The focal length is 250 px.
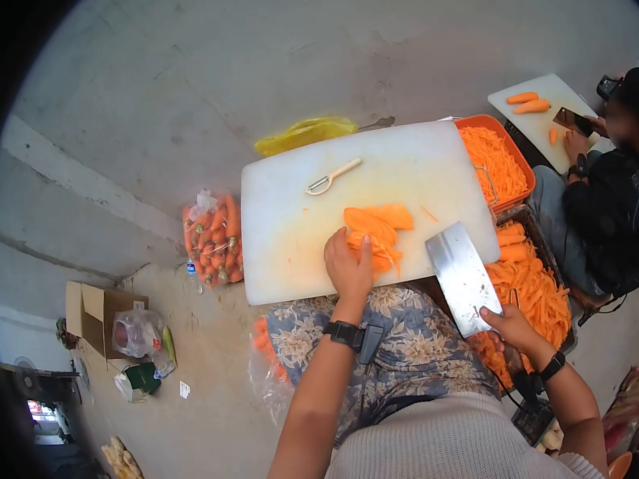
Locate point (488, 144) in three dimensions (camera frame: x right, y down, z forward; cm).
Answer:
(51.3, -31.3, 59.2)

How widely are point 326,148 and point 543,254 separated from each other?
706 mm

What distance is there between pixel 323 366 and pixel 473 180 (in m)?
0.474

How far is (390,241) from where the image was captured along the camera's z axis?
448mm

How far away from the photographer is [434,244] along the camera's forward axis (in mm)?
434

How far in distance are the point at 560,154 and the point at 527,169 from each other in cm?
15.0

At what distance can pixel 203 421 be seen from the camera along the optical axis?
91.8 centimetres

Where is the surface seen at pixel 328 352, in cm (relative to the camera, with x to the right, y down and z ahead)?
(1.0, 17.5, 35.4)

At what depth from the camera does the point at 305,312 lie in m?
0.481

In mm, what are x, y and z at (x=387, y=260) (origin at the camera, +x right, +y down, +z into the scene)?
(128, 39, 451)

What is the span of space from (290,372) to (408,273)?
0.304m

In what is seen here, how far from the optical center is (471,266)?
37.4 cm

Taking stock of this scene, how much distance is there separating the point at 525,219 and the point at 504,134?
0.281m

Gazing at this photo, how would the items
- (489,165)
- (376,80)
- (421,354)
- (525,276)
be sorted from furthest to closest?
(376,80)
(489,165)
(525,276)
(421,354)

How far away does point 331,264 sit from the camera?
0.445 meters

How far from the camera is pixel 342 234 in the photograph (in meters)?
0.445

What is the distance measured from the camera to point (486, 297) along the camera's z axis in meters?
0.347

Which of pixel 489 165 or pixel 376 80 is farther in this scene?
pixel 376 80

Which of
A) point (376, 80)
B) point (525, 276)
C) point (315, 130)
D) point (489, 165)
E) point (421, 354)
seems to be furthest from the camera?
point (315, 130)

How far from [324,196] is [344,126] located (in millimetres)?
330

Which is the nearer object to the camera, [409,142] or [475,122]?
[409,142]

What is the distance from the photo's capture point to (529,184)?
1.665 ft
